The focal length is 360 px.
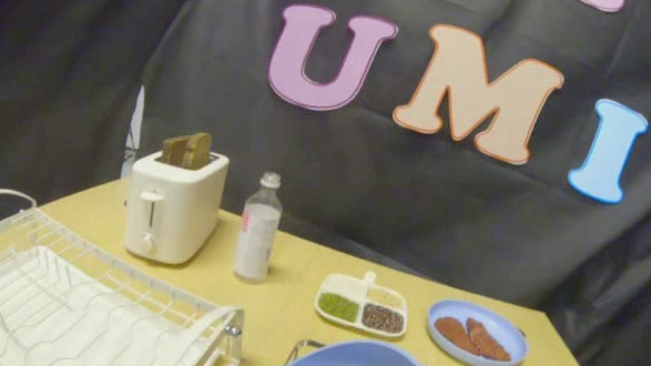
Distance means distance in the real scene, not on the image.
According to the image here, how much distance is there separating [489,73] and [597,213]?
1.538 ft

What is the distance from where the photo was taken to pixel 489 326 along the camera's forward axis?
0.55 meters

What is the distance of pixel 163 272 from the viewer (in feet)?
1.78

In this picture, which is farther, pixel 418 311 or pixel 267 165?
pixel 267 165

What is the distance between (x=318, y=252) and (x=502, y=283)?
0.45 metres

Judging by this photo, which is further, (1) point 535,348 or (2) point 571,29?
(2) point 571,29

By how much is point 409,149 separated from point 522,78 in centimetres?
32.8

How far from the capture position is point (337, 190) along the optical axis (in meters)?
0.85

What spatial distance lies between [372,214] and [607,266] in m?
0.63

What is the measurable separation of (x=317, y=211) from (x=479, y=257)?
408 millimetres

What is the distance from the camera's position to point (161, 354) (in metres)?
0.34

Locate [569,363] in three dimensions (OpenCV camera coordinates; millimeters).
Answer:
(428, 376, 472)

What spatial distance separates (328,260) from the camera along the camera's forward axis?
0.73m

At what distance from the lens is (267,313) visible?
506 mm

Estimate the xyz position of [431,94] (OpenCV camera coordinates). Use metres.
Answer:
(0.223, -0.233, 0.775)

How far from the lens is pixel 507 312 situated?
644mm

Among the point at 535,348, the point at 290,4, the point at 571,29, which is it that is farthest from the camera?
the point at 290,4

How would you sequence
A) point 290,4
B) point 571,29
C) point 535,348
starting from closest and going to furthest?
1. point 535,348
2. point 571,29
3. point 290,4

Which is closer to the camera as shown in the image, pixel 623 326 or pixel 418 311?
pixel 418 311

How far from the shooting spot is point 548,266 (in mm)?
714

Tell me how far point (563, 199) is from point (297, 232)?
0.65m

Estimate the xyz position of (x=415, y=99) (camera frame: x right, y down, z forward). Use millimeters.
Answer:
(188, -220, 785)

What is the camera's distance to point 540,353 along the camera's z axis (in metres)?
0.50
